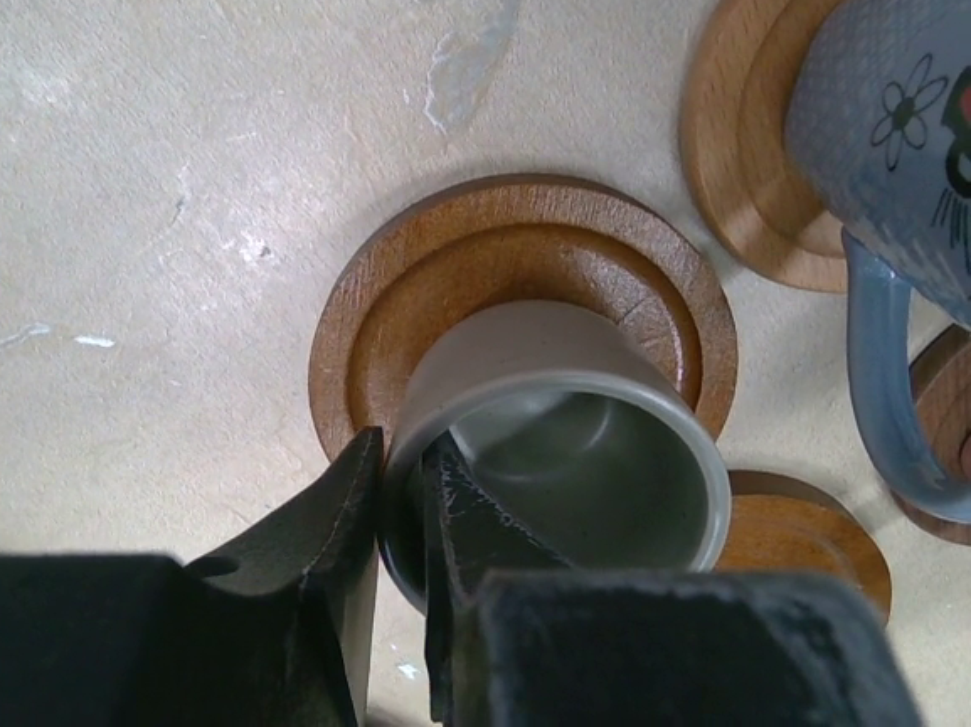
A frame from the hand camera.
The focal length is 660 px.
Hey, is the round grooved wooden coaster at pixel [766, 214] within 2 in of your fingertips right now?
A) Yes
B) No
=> B
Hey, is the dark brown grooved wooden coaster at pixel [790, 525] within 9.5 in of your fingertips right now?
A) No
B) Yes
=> B
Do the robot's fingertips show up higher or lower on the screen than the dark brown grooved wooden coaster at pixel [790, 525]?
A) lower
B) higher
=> B
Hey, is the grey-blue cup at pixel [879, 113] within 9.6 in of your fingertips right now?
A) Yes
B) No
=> A
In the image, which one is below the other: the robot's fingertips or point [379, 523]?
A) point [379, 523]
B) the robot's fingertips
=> A
